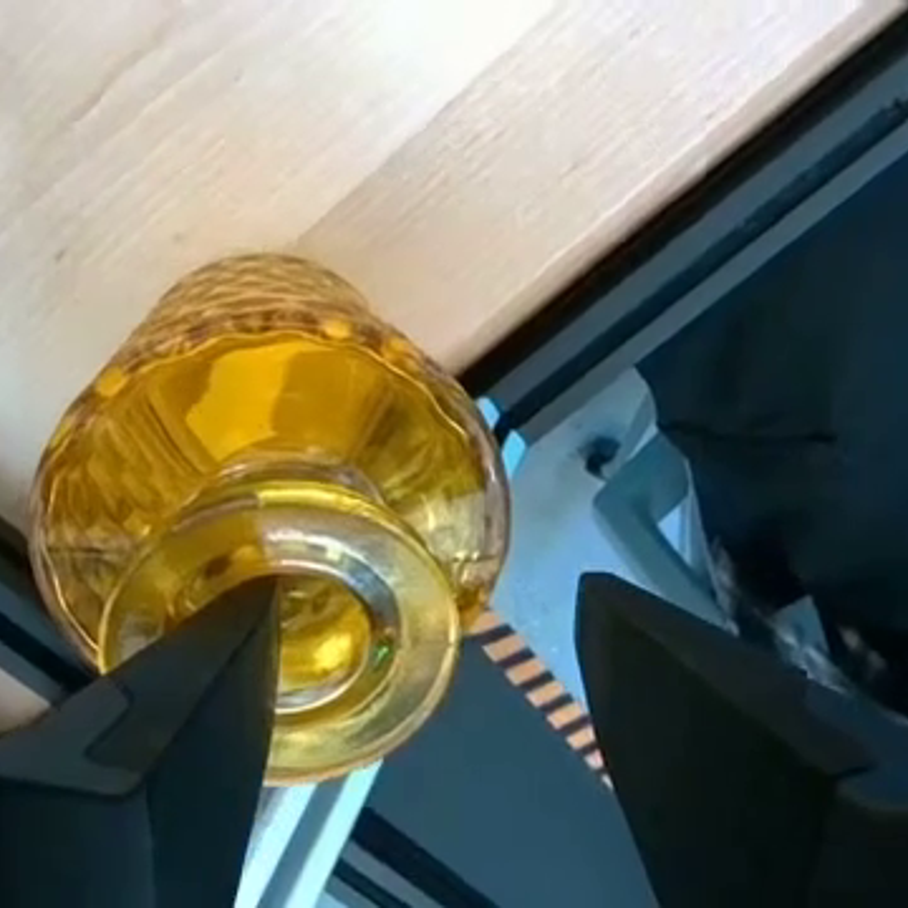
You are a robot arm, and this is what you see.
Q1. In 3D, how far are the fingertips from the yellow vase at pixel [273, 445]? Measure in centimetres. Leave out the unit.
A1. 3.0

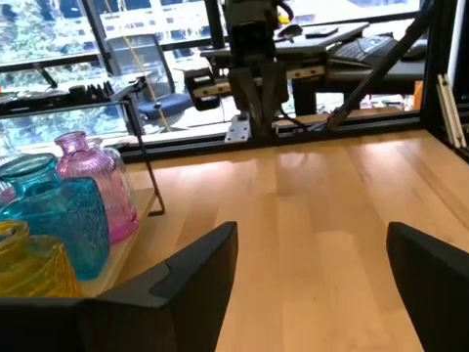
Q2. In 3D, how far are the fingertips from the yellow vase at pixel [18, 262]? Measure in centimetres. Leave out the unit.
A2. 24.9

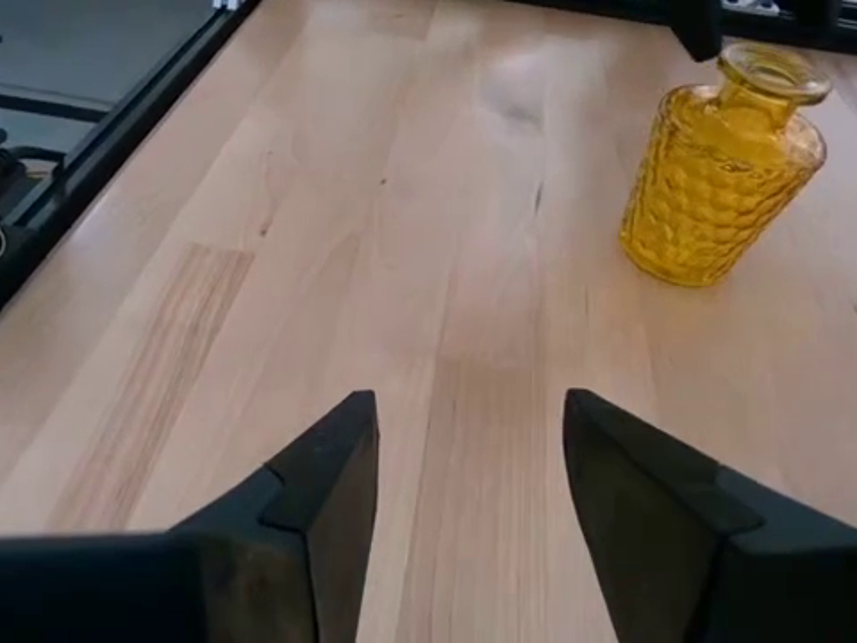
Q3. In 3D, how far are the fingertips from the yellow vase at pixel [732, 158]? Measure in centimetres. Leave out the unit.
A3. 20.0

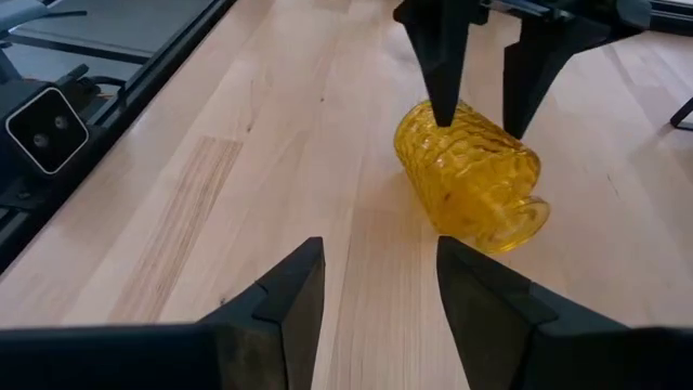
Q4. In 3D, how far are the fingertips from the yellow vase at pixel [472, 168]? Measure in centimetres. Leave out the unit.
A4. 11.0

